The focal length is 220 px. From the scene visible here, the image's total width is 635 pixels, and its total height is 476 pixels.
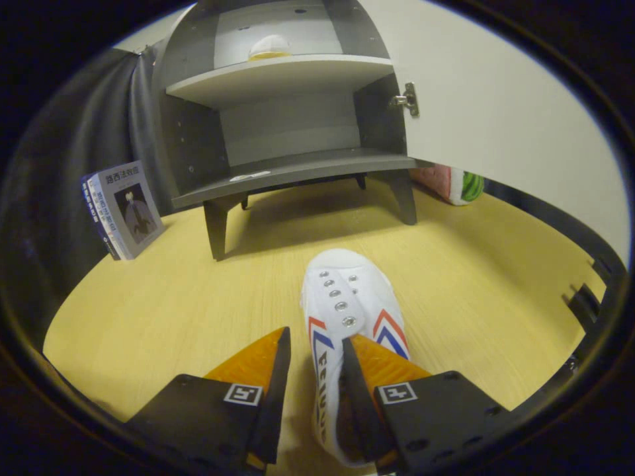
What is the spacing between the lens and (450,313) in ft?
0.575

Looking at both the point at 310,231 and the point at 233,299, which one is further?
the point at 310,231

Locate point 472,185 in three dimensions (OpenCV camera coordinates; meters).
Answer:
(0.335, -0.136, 0.370)

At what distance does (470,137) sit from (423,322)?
216 mm

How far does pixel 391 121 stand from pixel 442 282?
0.947 feet

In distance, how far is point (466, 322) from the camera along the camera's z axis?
159mm

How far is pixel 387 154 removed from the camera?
31.1cm

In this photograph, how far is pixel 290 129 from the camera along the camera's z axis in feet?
1.456

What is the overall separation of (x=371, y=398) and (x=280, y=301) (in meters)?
0.184

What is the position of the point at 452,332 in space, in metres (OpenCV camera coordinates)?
(0.126, 0.100, 0.155)

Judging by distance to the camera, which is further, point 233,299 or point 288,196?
point 288,196

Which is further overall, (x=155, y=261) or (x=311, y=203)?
(x=311, y=203)

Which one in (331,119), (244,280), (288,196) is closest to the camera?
(244,280)

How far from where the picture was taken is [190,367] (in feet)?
0.504

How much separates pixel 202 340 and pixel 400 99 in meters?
0.411

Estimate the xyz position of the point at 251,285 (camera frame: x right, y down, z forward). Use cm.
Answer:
(-8.6, 7.0, 26.6)

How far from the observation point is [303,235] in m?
0.364

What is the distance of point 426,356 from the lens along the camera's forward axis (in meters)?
0.141

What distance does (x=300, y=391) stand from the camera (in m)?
0.133

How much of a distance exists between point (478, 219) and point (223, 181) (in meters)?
0.451

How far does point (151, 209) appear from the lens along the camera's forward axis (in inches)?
17.73

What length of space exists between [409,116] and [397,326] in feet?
0.925

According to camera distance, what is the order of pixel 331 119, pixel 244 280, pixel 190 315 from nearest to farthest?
pixel 190 315 → pixel 244 280 → pixel 331 119
